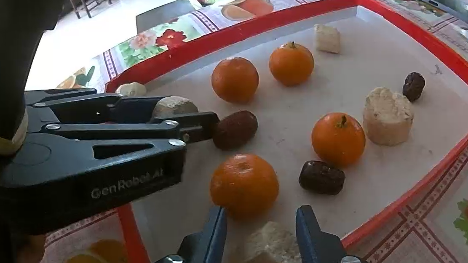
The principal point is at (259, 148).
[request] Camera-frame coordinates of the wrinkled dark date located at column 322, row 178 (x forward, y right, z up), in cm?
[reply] (14.2, 3.6, -1.8)
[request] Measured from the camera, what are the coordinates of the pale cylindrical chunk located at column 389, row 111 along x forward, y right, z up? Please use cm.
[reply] (14.8, 8.3, 2.2)
